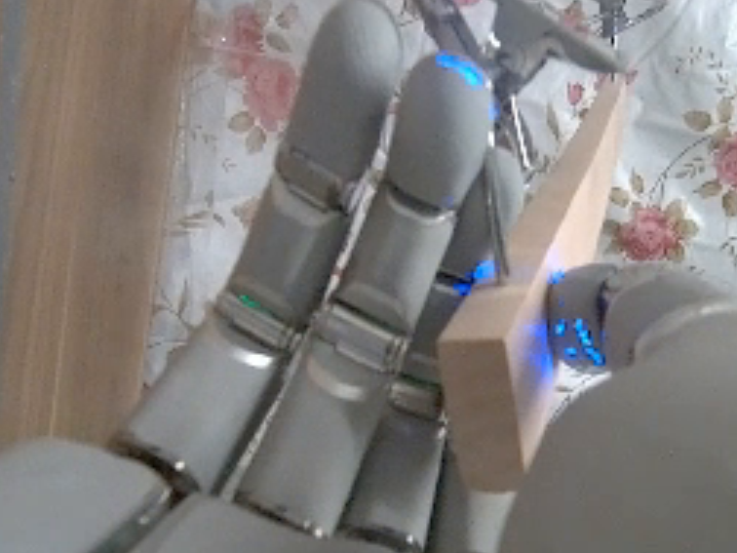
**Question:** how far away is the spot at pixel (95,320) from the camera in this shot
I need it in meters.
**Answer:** 0.519 meters

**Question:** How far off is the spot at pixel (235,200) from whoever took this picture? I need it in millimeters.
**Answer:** 668 millimeters

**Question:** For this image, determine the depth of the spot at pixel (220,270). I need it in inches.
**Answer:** 26.2 inches

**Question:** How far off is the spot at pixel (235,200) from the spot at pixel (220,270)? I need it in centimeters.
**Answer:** 6.4 centimeters

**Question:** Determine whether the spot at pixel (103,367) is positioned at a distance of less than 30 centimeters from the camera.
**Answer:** No

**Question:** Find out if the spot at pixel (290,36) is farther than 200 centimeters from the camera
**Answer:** No

